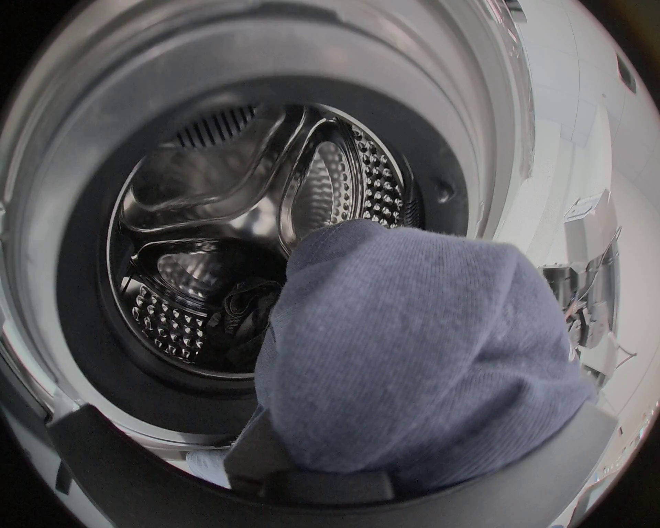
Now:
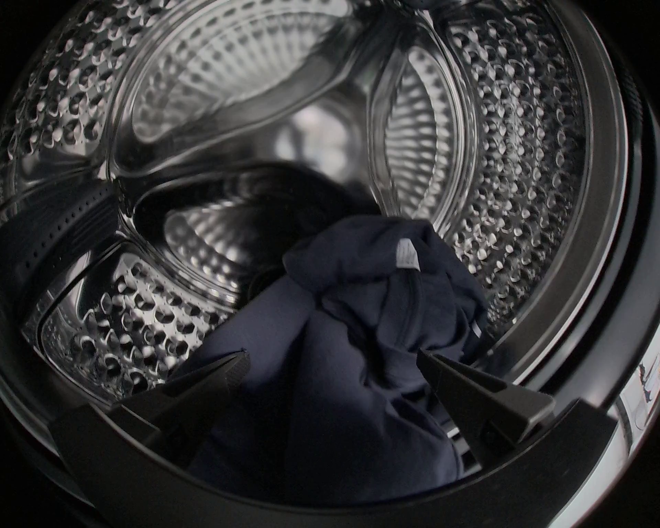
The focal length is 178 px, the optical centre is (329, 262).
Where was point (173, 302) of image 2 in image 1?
[162, 310]
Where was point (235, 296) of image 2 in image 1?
[202, 303]
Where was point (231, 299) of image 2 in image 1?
[199, 306]
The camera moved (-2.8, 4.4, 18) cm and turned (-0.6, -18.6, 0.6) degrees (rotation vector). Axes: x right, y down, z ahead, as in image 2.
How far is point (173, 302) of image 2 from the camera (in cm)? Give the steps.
Same point in image 1: (162, 310)
Lens distortion: too large to triangulate
Estimated depth ≈ 18.4 cm
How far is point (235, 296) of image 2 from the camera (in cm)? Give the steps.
Same point in image 1: (202, 303)
Lens distortion: too large to triangulate
Estimated depth ≈ 25.5 cm
